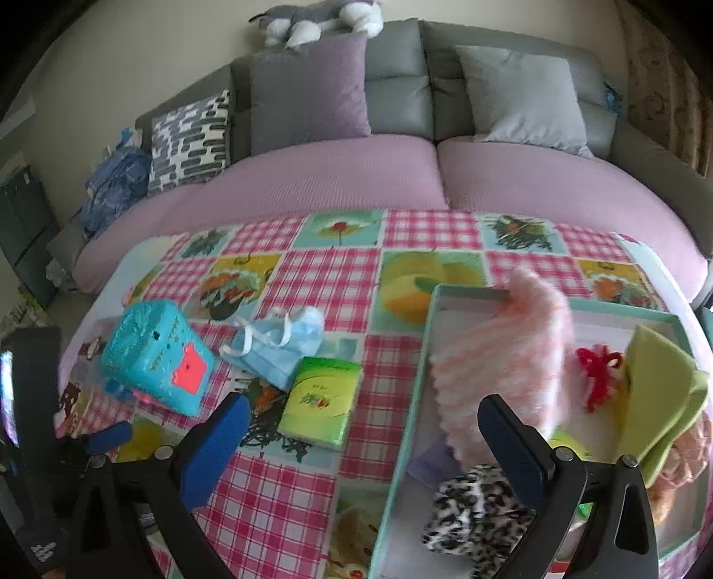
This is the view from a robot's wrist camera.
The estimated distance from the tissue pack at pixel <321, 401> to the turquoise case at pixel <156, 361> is 13 centimetres.
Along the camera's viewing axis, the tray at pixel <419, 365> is 18 centimetres out.
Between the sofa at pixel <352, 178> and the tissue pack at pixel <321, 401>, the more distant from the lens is the sofa.
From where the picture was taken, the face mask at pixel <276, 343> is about 22 centimetres away.
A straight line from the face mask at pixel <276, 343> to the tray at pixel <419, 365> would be 12 centimetres long.
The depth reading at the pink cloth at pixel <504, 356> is 14 centimetres.
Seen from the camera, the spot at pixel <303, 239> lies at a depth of 35 centimetres.
